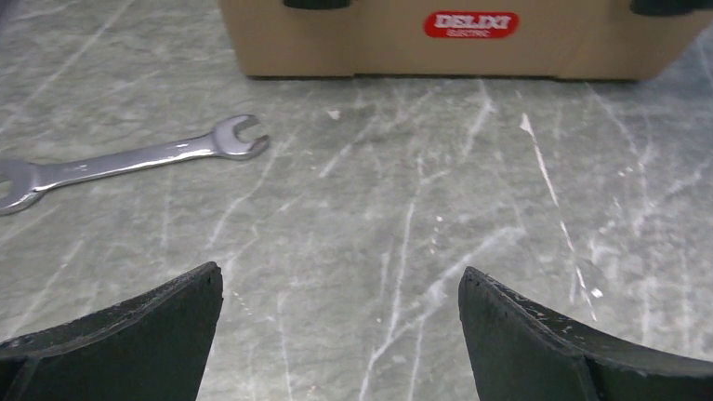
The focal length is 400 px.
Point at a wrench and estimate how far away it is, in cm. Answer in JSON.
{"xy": [117, 166], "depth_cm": 32.3}
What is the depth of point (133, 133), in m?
0.344
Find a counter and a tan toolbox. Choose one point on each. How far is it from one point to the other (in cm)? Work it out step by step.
Counter: at (410, 214), depth ~ 32.0 cm
Tan toolbox: at (354, 37), depth ~ 33.6 cm
Gap across the image ~ 15.6 cm
Depth gap = 33.6 - 32.0 = 1.6 cm
Straight-line distance = sqrt(gap across the image**2 + depth gap**2) = sqrt(15.6**2 + 1.6**2) = 15.7 cm
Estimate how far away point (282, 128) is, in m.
0.354
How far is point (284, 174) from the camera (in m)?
0.332
